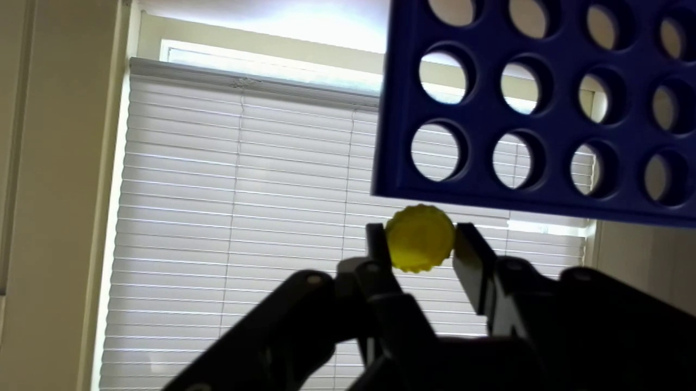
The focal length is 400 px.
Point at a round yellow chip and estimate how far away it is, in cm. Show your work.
Position in the image: (419, 229)
Edge pixels: (414, 205), (427, 270)
Apparent size = √((427 - 414)² + (270 - 205)²) = 66 px
Physical size ≈ 2.7 cm
Distance = focal length · physical size / apparent size = 400 · 2.7 / 66 = 16.4 cm
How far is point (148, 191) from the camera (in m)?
0.65
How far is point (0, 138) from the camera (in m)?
0.60
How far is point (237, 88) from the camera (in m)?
0.67
